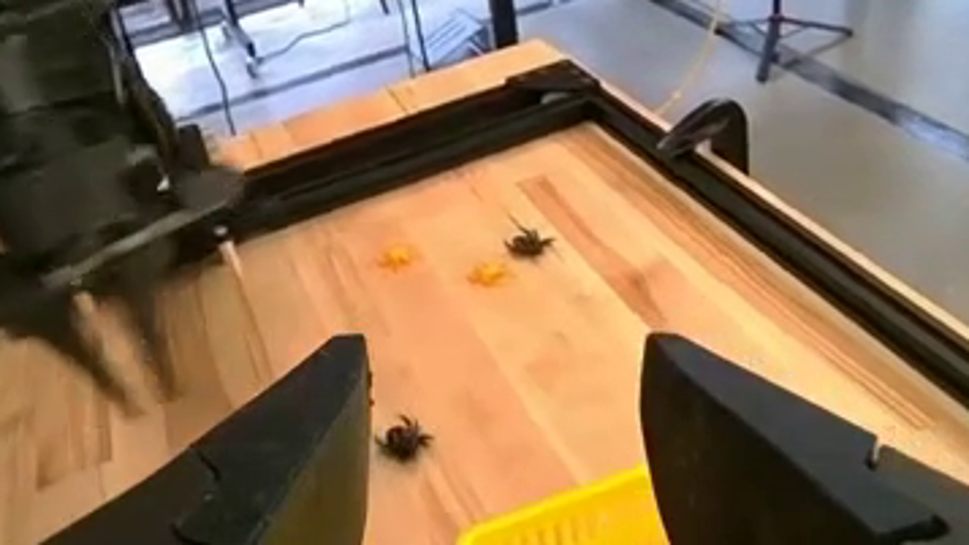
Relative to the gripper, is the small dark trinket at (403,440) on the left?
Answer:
Yes
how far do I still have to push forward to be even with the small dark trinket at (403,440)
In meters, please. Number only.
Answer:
0.302
